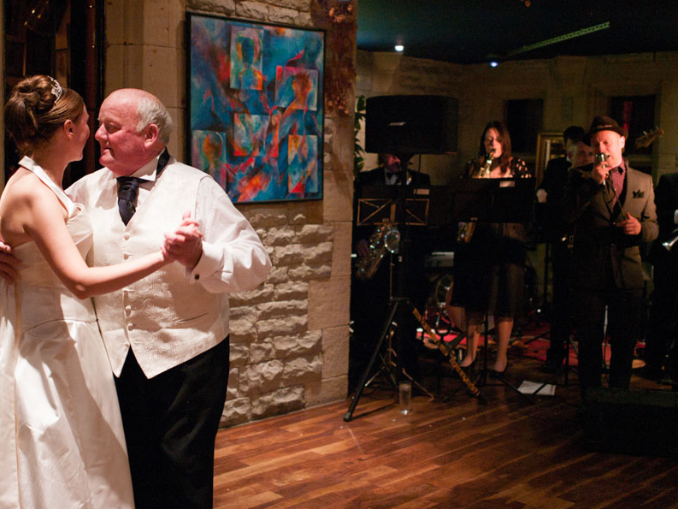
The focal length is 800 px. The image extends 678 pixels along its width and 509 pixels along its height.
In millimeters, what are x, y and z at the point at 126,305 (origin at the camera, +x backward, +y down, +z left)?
(-2459, 160, 663)

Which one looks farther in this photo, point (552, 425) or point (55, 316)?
point (552, 425)

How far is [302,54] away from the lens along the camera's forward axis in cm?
488

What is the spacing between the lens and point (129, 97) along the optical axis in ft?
7.97

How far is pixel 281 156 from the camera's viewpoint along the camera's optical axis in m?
4.83

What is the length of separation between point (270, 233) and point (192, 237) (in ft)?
8.65

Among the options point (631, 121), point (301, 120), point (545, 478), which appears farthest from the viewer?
point (631, 121)

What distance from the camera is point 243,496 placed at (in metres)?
3.73

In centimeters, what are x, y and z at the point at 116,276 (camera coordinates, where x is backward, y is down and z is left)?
(-216, 6, 61)

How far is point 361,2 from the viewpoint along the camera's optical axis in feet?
21.4

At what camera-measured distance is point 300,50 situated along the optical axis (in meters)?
4.87

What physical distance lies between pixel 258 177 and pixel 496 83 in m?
6.58

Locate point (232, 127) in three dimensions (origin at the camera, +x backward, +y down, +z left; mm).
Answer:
(-4554, -732, 615)

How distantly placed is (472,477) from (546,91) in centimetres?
683

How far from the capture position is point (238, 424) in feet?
15.7

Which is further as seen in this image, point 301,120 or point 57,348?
point 301,120

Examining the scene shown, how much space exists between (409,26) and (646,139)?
10.4ft

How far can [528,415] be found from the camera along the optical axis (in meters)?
5.23

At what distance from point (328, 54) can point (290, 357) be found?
195cm

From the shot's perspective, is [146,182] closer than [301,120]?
Yes

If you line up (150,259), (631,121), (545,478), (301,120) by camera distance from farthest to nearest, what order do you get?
(631,121), (301,120), (545,478), (150,259)

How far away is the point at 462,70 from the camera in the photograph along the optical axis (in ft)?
35.4

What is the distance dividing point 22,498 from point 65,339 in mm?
452
